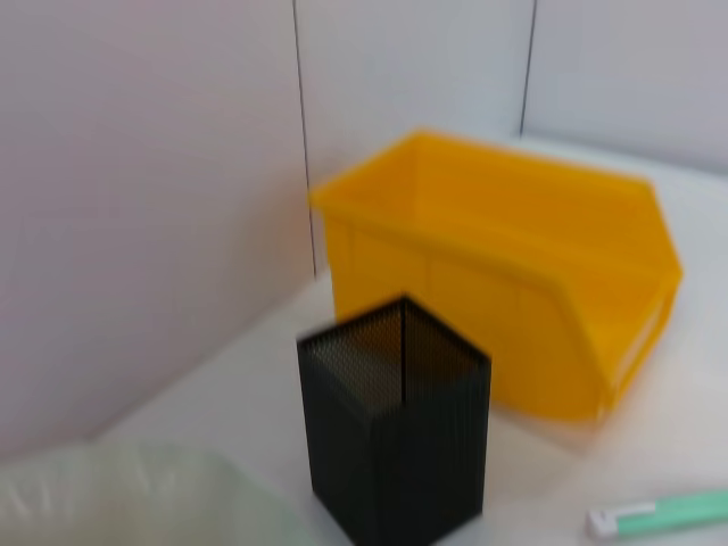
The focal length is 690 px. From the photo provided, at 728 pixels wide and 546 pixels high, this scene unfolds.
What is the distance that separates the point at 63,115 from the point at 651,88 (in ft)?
2.05

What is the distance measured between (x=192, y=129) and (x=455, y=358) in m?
0.23

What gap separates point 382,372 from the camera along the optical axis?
0.40 meters

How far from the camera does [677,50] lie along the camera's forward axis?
729 millimetres

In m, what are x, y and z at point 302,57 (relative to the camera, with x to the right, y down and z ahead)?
(-0.040, -0.162, 0.512)

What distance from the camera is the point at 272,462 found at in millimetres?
440

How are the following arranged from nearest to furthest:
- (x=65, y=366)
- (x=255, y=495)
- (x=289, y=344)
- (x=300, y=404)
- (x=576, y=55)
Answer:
(x=255, y=495) → (x=65, y=366) → (x=300, y=404) → (x=289, y=344) → (x=576, y=55)

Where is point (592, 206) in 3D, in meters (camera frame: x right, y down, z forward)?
(0.164, -0.049, 0.486)

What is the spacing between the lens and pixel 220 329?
53.1 centimetres

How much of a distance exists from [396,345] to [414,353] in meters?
0.01

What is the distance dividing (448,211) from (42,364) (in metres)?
0.32

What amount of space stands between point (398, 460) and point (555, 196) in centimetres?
25.5

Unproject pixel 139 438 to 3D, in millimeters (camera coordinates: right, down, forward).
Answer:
(-144, 108, 463)

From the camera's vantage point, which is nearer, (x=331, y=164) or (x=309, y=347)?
(x=309, y=347)

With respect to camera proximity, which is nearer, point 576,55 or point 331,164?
point 331,164

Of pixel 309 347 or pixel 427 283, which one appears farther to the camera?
pixel 427 283

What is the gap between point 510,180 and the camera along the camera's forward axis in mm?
517

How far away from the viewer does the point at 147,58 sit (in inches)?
16.04

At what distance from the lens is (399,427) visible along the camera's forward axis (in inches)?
12.57

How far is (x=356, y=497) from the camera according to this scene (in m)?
0.36

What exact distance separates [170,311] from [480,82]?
44.0 cm

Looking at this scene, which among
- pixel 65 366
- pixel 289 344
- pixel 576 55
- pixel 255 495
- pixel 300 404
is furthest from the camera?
pixel 576 55

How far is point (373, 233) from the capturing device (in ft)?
1.49
